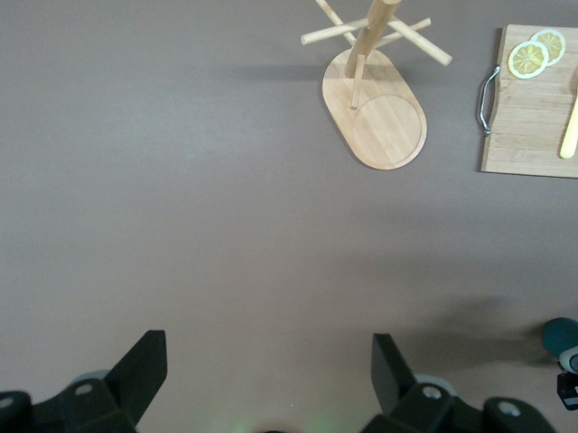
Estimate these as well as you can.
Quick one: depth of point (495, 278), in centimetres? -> 65 centimetres
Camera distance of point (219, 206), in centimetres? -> 65 centimetres
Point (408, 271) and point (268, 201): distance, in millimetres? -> 292 millimetres
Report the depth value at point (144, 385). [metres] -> 0.13 metres
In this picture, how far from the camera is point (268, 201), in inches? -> 25 inches
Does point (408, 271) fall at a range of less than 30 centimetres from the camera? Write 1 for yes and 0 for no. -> 0
